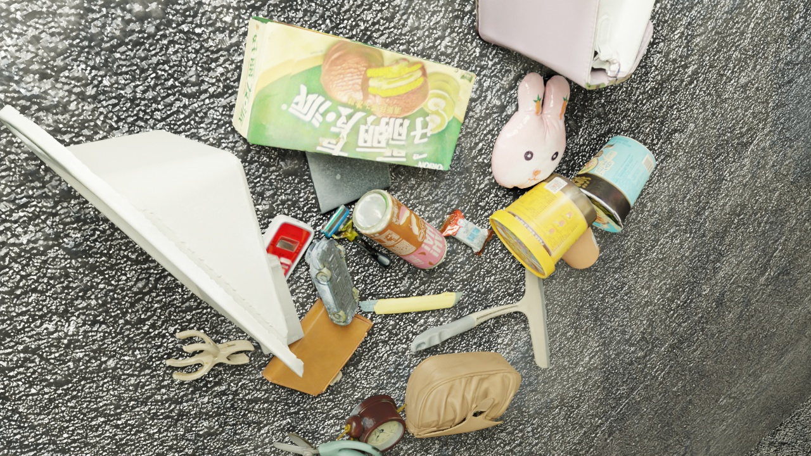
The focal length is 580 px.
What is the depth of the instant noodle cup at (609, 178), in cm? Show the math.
Endpoints: (637, 141), (592, 226)
Real span ≈ 14.8 cm
Span in pixels = sqrt((637 - 592)^2 + (226 - 141)^2) = 96 px
Distance from the camera = focal length * real span / span in pixels = 580 * 14.8 / 96 = 89.4 cm
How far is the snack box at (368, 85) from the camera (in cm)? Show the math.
Endpoints: (241, 76), (461, 127)
Real span ≈ 23.7 cm
Span in pixels = sqrt((461 - 241)^2 + (127 - 76)^2) = 226 px
Distance from the camera = focal length * real span / span in pixels = 580 * 23.7 / 226 = 60.8 cm
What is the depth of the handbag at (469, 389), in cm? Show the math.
Endpoints: (406, 388), (519, 388)
Real span ≈ 18.9 cm
Span in pixels = 519 - 406 = 113 px
Distance from the camera = focal length * real span / span in pixels = 580 * 18.9 / 113 = 97.0 cm
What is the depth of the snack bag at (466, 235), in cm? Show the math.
Endpoints: (445, 219), (486, 243)
Real span ≈ 6.8 cm
Span in pixels = sqrt((486 - 445)^2 + (243 - 219)^2) = 48 px
Distance from the camera = focal length * real span / span in pixels = 580 * 6.8 / 48 = 82.2 cm
